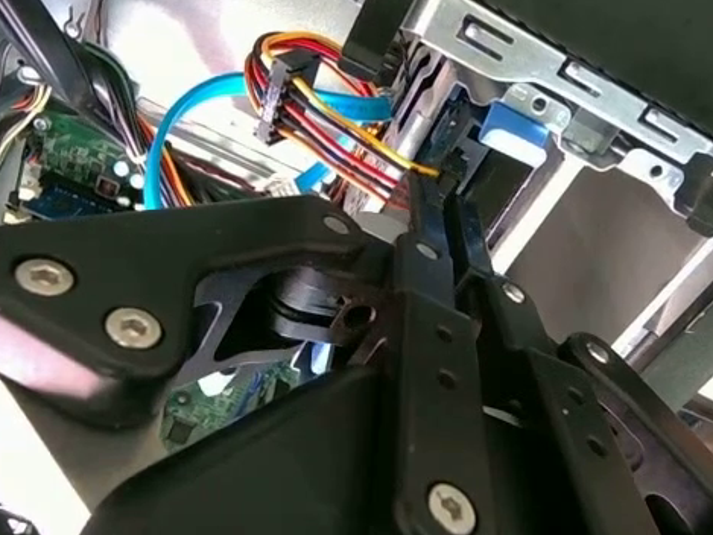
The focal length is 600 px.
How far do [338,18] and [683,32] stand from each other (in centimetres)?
19.5

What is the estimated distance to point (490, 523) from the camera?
0.214ft

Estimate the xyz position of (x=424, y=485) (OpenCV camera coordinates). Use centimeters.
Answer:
(0.8, 2.4, 6.6)

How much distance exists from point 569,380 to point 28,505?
0.253 ft

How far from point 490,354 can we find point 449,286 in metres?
0.015

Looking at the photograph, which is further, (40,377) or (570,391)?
(570,391)

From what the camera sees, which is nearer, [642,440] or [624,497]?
[624,497]

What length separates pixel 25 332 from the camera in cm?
6.7

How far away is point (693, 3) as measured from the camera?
11.3 centimetres

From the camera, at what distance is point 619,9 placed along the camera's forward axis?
0.375ft

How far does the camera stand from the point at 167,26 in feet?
0.951

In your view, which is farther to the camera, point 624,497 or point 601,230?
point 601,230

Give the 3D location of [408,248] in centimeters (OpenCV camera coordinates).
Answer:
(1.1, -0.4, 12.2)

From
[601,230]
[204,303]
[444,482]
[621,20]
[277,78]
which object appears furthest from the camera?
[601,230]

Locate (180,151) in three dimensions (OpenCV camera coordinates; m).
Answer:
(-0.092, -0.061, 0.319)

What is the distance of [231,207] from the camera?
0.102m

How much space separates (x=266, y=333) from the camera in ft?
0.376

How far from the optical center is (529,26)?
0.117 m

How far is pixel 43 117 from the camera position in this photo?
300 millimetres

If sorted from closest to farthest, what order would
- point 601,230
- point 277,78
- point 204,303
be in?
point 204,303, point 277,78, point 601,230

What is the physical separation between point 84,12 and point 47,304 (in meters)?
0.202
